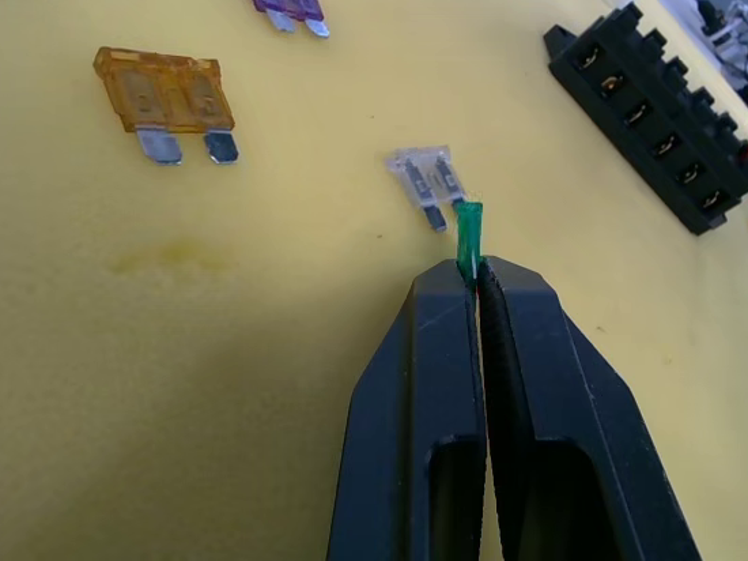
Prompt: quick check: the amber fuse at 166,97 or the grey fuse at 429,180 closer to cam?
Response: The amber fuse.

